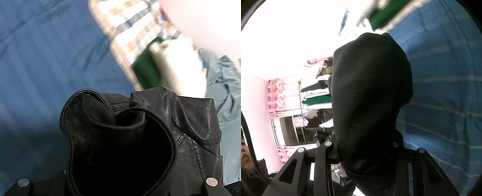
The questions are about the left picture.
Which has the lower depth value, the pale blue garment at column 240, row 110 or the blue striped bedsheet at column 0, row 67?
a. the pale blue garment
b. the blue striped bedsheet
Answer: b
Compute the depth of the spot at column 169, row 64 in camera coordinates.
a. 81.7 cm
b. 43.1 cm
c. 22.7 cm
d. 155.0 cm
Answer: b
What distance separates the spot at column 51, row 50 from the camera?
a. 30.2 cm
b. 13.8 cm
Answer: a
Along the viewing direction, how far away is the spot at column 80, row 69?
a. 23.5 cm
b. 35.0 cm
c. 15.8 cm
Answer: b
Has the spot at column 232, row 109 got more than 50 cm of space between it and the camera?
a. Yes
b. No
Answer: a
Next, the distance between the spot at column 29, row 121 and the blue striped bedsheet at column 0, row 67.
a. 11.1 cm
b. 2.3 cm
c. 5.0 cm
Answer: a
